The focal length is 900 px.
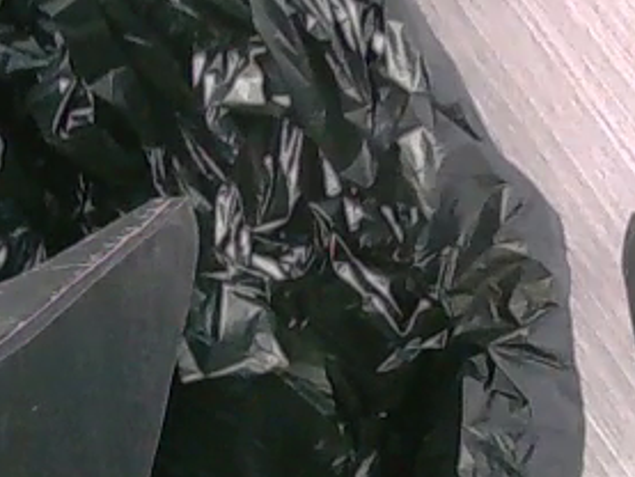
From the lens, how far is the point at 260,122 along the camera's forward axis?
26.5cm

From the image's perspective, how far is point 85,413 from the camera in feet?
0.372

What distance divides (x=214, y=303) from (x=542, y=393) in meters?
0.198

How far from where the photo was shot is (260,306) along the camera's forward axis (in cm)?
36.4

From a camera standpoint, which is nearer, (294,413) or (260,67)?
(260,67)

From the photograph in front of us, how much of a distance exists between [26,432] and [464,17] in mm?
404

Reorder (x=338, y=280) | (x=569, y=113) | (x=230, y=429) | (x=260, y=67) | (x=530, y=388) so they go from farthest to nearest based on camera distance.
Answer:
(x=569, y=113)
(x=230, y=429)
(x=338, y=280)
(x=260, y=67)
(x=530, y=388)

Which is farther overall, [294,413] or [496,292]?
[294,413]

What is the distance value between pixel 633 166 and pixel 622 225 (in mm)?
32

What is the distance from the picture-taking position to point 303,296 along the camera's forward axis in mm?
307

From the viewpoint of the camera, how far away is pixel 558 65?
45.4 centimetres

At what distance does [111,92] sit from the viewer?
25.3 centimetres

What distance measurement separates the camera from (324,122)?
0.235 meters

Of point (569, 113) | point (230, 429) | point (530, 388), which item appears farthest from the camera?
point (569, 113)

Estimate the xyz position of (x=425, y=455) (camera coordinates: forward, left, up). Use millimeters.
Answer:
(210, -25, -49)

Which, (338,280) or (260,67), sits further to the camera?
(338,280)

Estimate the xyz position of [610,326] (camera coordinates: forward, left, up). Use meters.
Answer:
(0.432, -0.143, -0.043)

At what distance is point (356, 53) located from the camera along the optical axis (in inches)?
8.12

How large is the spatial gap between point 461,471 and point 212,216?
12.8 cm

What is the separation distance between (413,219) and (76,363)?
10.7 cm

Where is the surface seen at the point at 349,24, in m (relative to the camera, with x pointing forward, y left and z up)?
(0.205, -0.007, 0.050)

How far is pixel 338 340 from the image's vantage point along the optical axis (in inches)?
12.60
